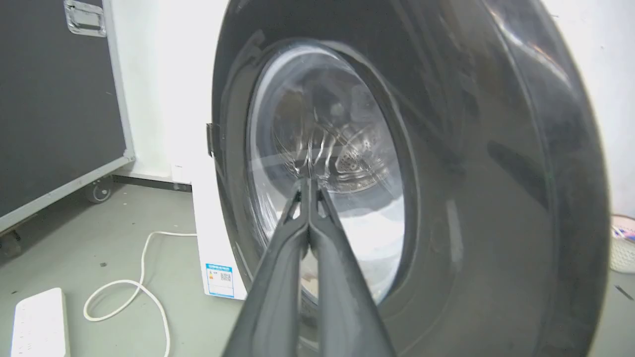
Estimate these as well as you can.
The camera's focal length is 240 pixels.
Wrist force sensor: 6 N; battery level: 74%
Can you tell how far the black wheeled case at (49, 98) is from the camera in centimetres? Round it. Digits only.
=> 73
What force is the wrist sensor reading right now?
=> The wrist force sensor is reading 6 N.
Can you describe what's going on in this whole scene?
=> A gripper with dark jaws is pointed at the round, dark-rimmed door of a white front-loading washing machine. To the left, a black case with metal edges stands on wheels, and a white cable and a white power strip lie on the floor. The wall behind is pale.
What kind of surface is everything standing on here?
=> A greyish-green floor
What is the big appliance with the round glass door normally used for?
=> Washing clothes
